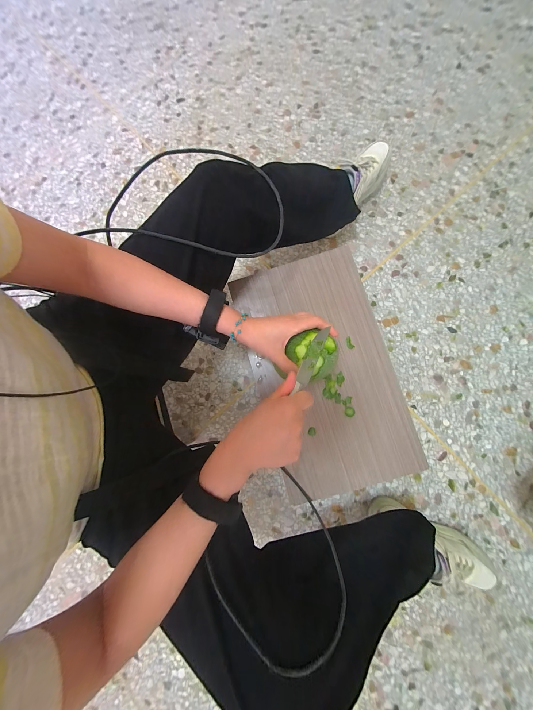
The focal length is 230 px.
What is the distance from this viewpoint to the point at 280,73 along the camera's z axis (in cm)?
73.6

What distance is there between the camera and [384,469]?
43.9cm

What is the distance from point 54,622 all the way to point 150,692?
0.699 meters

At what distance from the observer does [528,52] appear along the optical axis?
30.27 inches

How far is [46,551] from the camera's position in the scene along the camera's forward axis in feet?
0.587

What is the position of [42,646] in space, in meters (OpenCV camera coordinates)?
(-0.172, 0.223, 0.173)

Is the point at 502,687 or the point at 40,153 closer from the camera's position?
the point at 502,687

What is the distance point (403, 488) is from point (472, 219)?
0.776 m

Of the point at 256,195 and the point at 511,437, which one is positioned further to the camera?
the point at 511,437

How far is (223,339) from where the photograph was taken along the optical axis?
1.246 ft

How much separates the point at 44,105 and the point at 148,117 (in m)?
0.406

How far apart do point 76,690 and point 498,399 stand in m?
0.869

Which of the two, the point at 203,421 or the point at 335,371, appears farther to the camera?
the point at 203,421

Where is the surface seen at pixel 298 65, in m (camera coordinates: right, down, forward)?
(0.108, -0.971, 0.757)

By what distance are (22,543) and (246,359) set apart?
486 millimetres

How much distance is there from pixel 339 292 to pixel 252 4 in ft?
3.662

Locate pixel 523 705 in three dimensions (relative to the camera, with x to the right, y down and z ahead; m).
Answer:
(0.587, 0.800, 0.515)

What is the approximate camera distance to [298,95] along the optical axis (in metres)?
0.731

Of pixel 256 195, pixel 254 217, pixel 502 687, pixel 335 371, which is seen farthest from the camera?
pixel 502 687

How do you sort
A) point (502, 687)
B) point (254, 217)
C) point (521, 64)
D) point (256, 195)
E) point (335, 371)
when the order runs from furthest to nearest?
point (521, 64), point (502, 687), point (335, 371), point (254, 217), point (256, 195)

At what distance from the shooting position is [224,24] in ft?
2.618

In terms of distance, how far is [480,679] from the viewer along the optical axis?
52.1 cm

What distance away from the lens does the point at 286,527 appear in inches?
21.96
